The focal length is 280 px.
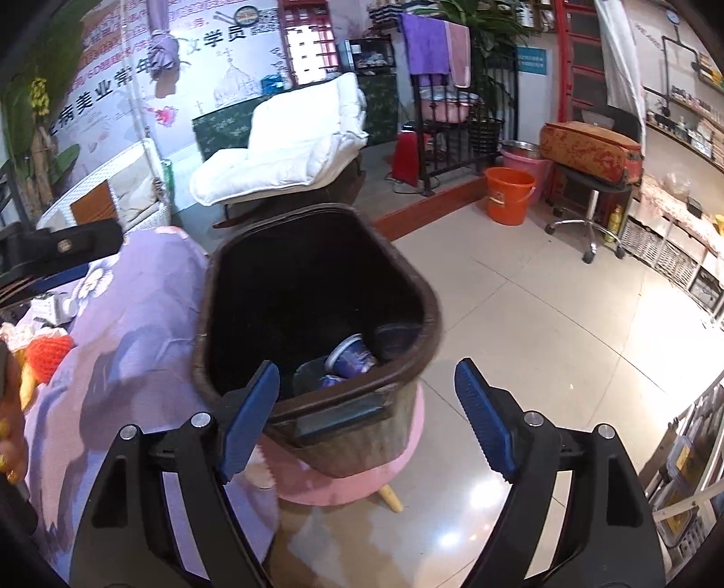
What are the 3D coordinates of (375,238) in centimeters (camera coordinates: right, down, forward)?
(0.9, -6.0, 30.6)

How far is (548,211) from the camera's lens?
145.8cm

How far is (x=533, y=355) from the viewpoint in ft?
2.61

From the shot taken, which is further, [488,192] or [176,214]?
[176,214]

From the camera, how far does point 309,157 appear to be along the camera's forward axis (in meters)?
1.03

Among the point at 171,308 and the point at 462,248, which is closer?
the point at 171,308

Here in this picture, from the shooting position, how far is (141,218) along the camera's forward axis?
3.383 feet

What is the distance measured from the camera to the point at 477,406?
0.09 metres

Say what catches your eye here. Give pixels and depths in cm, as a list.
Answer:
- pink stool [362,479]: 37.4 cm
- purple cup [350,355]: 47.4 cm
- purple floral cloth [135,343]: 16.2 cm
- dark brown trash bin [407,280]: 24.7 cm

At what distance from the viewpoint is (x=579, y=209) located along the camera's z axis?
1314 millimetres

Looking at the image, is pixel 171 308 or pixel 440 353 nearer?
pixel 171 308

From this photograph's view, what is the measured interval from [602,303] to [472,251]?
67.3cm

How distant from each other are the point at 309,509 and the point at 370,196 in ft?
4.83

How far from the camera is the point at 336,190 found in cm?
135.4

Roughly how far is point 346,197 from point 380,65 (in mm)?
1917

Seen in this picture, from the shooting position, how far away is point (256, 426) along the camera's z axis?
82 millimetres

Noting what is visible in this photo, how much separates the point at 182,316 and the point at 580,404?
98.5 centimetres

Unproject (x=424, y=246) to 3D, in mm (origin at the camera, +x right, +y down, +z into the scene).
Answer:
(277, -224, 1319)
